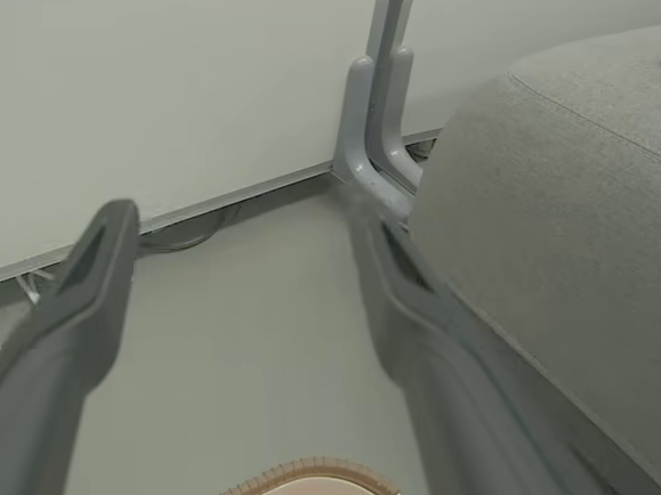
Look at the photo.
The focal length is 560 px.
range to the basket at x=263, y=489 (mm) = 400
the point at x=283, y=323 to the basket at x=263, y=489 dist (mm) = 314
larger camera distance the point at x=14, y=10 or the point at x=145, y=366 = point at x=145, y=366
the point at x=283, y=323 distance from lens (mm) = 705
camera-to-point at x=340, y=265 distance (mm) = 797
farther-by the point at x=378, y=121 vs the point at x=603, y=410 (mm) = 343
